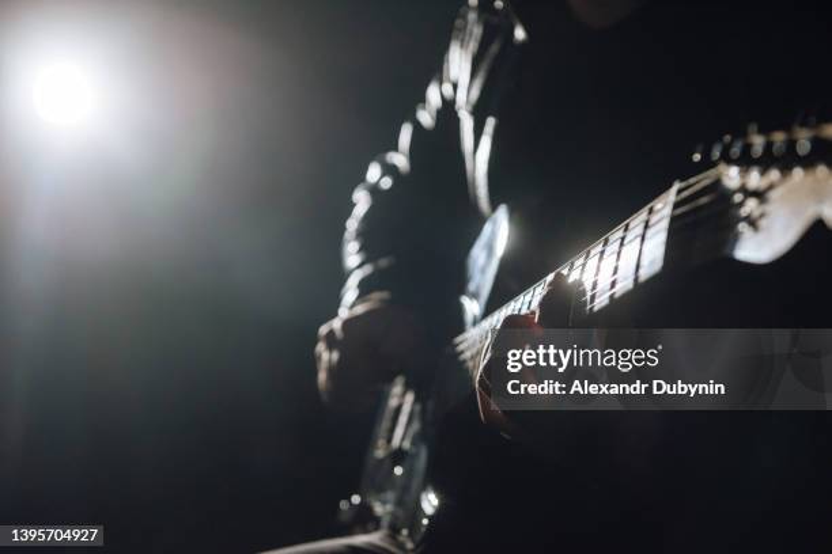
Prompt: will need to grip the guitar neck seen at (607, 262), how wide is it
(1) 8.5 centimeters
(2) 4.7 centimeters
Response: (2)

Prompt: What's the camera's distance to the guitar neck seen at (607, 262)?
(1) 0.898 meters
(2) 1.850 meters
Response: (1)

